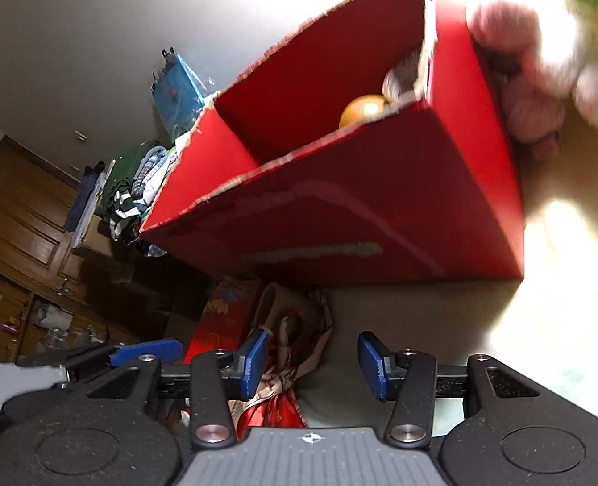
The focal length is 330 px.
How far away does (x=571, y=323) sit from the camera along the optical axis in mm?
123

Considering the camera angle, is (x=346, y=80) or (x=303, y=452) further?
(x=346, y=80)

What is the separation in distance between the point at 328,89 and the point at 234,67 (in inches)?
25.80

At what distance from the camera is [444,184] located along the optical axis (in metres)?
0.116

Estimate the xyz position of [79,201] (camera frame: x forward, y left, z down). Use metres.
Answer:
(1.166, 0.915, -0.180)

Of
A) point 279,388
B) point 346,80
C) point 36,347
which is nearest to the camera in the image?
point 279,388

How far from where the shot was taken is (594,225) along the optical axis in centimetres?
13.2

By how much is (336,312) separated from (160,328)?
2.508 meters

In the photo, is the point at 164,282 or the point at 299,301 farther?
the point at 164,282

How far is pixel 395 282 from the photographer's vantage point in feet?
0.697

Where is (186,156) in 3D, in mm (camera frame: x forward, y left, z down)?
(340, 122, -94)

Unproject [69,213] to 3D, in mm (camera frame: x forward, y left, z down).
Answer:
(1186, 990, -135)

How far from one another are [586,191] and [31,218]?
277.7cm

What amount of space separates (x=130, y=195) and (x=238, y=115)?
0.548m

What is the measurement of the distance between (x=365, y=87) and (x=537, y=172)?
0.598ft

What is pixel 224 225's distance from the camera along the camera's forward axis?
0.677ft

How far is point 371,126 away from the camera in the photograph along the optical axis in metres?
0.102

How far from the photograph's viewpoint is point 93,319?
214.1cm

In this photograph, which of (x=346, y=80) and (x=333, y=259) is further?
(x=346, y=80)

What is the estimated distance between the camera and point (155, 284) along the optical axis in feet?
4.090

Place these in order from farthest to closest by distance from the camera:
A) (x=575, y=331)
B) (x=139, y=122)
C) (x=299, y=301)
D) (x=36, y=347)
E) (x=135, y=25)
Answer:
(x=36, y=347) → (x=139, y=122) → (x=135, y=25) → (x=299, y=301) → (x=575, y=331)

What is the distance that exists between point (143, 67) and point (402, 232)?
3.602 ft

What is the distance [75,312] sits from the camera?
206.6 cm
